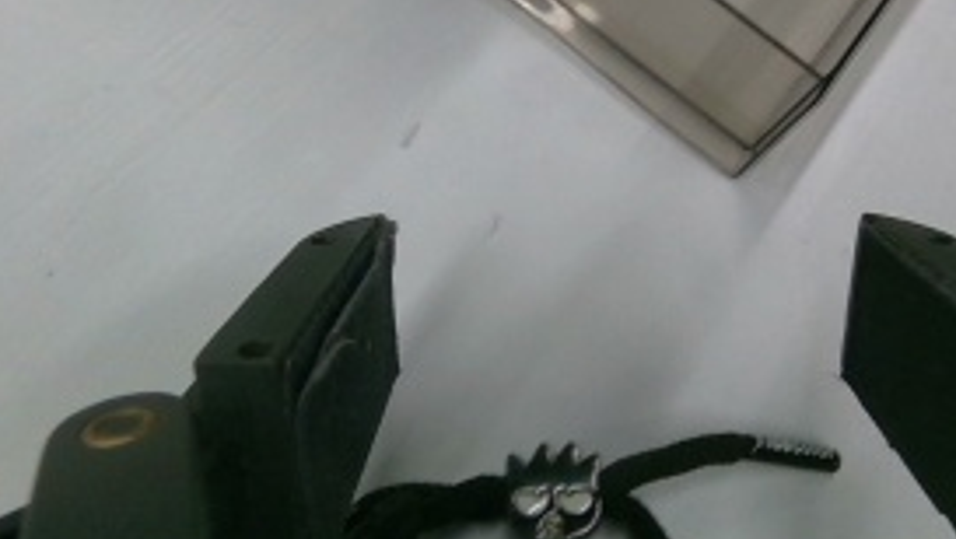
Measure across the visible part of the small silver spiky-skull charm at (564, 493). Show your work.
Physical size ~ 1.3 cm
Edges: (509, 493), (597, 493)
Size in the image = 597 - 509 = 88 px
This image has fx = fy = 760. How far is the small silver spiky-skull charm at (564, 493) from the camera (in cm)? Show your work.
Distance from the camera = focal length * physical size / size in the image = 760 * 1.3 / 88 = 11.2 cm
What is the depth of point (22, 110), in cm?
12.7
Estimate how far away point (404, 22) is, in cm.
14.4
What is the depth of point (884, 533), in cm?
12.5
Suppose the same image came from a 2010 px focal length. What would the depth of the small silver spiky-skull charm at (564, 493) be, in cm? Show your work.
Distance from the camera = focal length * physical size / size in the image = 2010 * 1.3 / 88 = 29.7 cm
